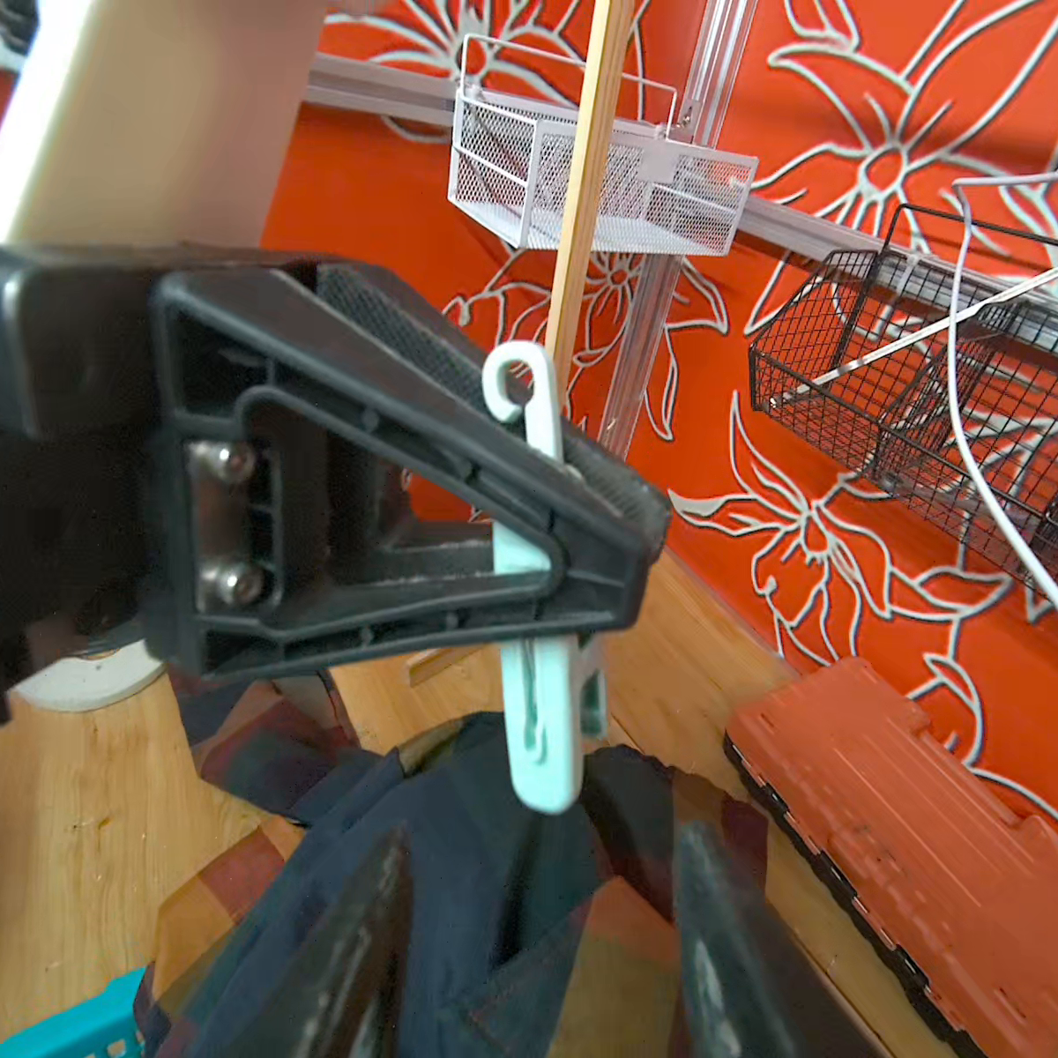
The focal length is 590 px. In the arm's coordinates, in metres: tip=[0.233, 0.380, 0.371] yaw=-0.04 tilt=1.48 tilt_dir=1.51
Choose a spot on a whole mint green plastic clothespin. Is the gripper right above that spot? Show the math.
Whole mint green plastic clothespin: pixel (545, 733)
Where the gripper would land: below the image
Offset right in the image ≈ -0.004 m
Offset up in the image ≈ 0.015 m
Image right, in the arm's axes = (cos(yaw), sin(yaw)) = (cos(-0.04), sin(-0.04)) = (0.999, -0.040)
Image up, in the arm's axes = (-sin(yaw), cos(yaw)) = (0.040, 0.999)
Move = offset right × image right + offset up × image up = -0.004 × (0.999, -0.040) + 0.015 × (0.040, 0.999) = (-0.003, 0.015) m
Target = tip + move = (0.233, 0.380) + (-0.003, 0.015) = (0.230, 0.395) m
Distance to move = √((-0.003)² + 0.015²) = 0.015 m
Lined up (within 0.02 m)? 0.015 < 0.02, so yes
